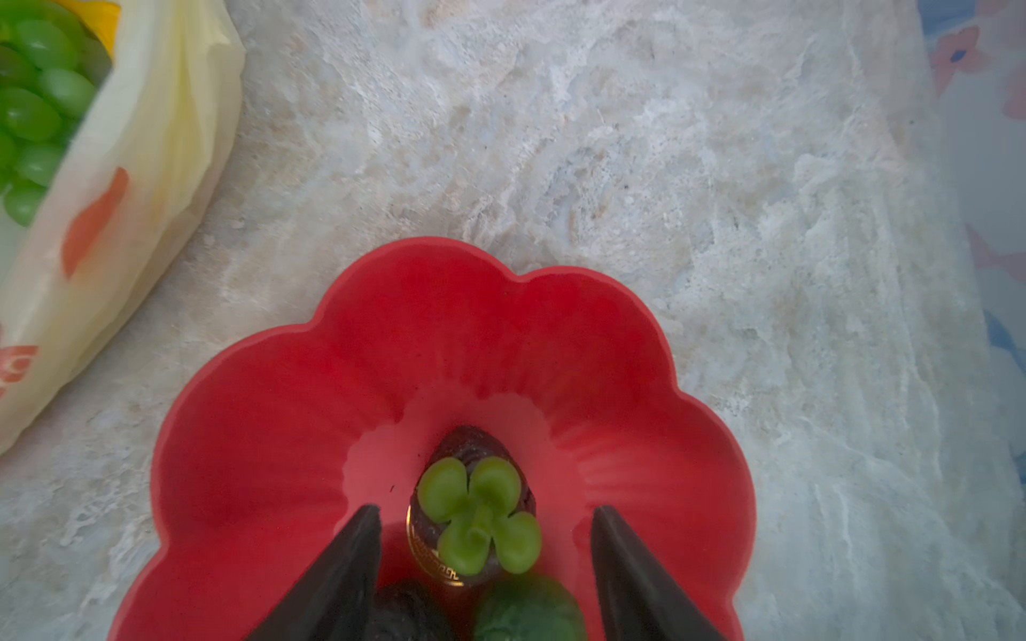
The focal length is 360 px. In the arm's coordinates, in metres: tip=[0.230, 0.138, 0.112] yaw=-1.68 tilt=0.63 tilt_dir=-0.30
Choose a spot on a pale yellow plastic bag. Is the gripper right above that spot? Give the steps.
Pale yellow plastic bag: at (126, 201)
Where the gripper would land: (476, 479)
Error right in the picture ≈ -0.132 m
Error up in the picture ≈ 0.095 m
Picture right, in the arm's axes = (cos(yaw), sin(yaw)) = (cos(-1.68), sin(-1.68)) = (-0.109, -0.994)
Picture up, in the arm's axes = (-sin(yaw), cos(yaw)) = (0.994, -0.109)
Move = error right · picture right + error up · picture up = -0.132 · (-0.109, -0.994) + 0.095 · (0.994, -0.109) = (0.109, 0.121) m
New position = tip + move = (0.230, 0.138) + (0.109, 0.121) = (0.339, 0.259) m
Length of the move = √(0.109² + 0.121²) = 0.163 m
Lined up (within 0.02 m)? 0.163 ≥ 0.02, so no
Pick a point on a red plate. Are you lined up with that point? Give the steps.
Red plate: at (304, 428)
Where the gripper would land: (476, 479)
Error right in the picture ≈ -0.077 m
Error up in the picture ≈ 0.014 m
Picture right, in the arm's axes = (cos(yaw), sin(yaw)) = (cos(-1.68), sin(-1.68)) = (-0.109, -0.994)
Picture up, in the arm's axes = (-sin(yaw), cos(yaw)) = (0.994, -0.109)
Move = error right · picture right + error up · picture up = -0.077 · (-0.109, -0.994) + 0.014 · (0.994, -0.109) = (0.022, 0.075) m
New position = tip + move = (0.230, 0.138) + (0.022, 0.075) = (0.252, 0.213) m
Length of the move = √(0.022² + 0.075²) = 0.078 m
Lined up (within 0.02 m)? 0.078 ≥ 0.02, so no
